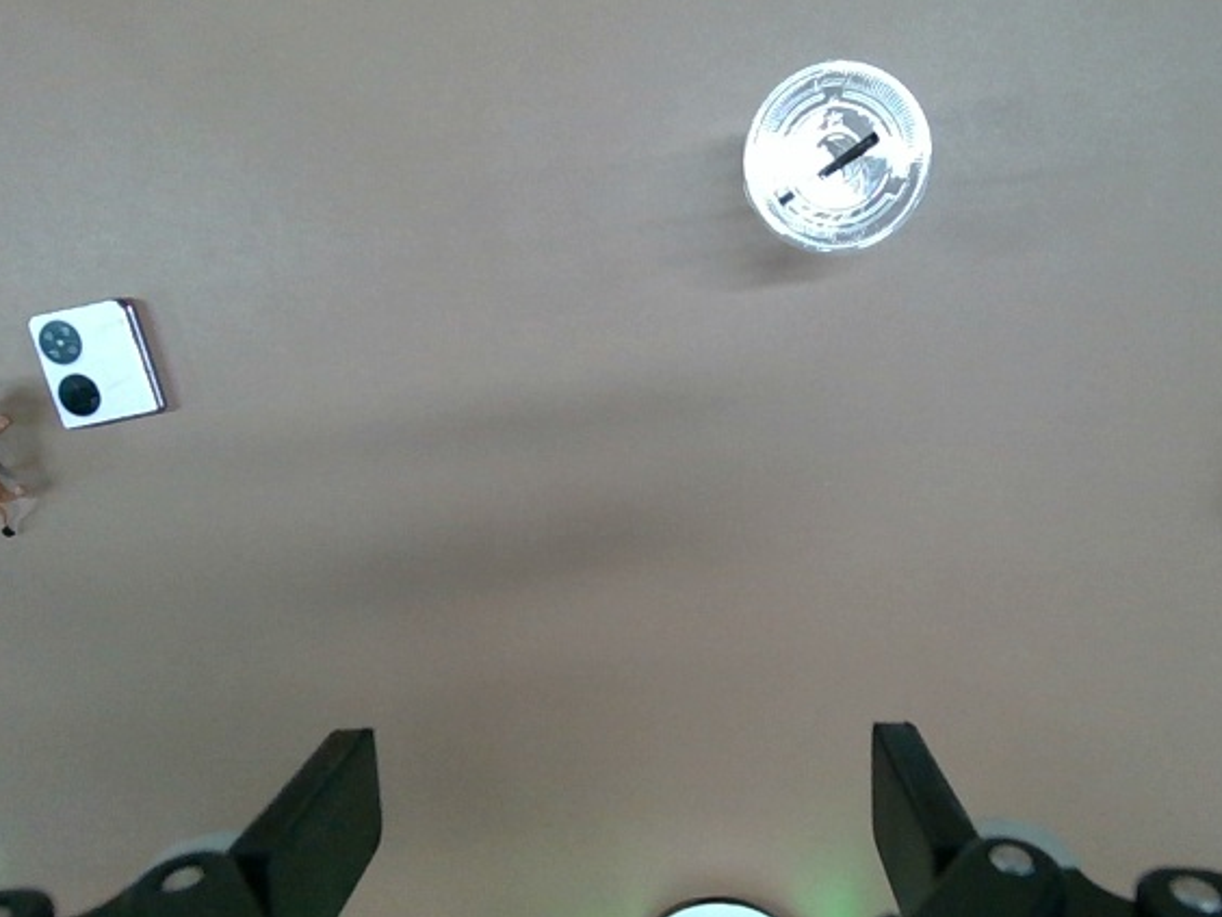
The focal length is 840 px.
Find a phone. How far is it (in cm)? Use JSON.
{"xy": [92, 345], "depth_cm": 60.5}
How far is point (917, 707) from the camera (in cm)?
65.6
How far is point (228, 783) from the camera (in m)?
0.71
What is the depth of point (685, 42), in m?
0.56
